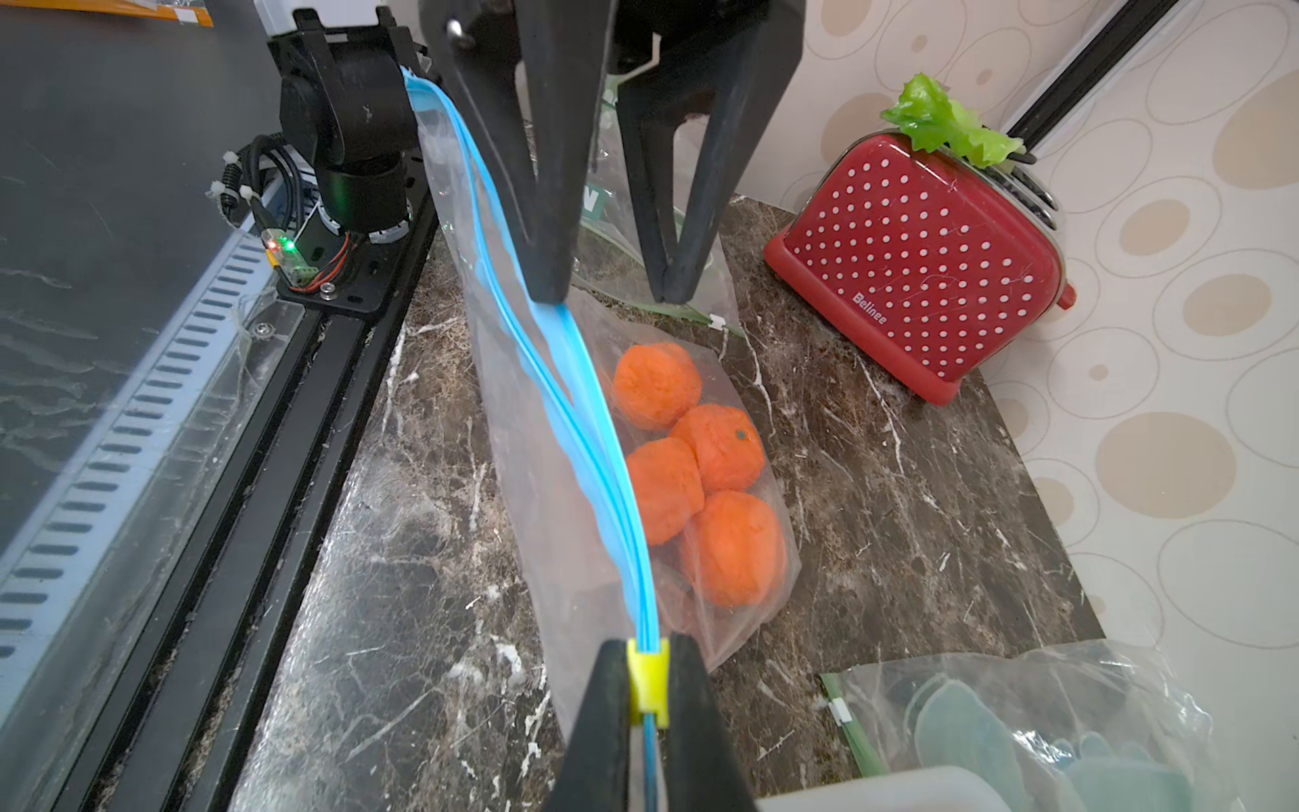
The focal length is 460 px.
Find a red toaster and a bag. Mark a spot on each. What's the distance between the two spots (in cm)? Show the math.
Red toaster: at (917, 249), depth: about 45.9 cm
Bag: at (1021, 708), depth: about 38.2 cm
Offset across the image: about 38.8 cm
Depth offset = 45.9 - 38.2 = 7.7 cm
Total distance = sqrt(offset across the image^2 + depth offset^2) = sqrt(38.8^2 + 7.7^2) = 39.6 cm
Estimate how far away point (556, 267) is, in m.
0.120
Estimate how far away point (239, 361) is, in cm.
30.8
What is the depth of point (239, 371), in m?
0.305
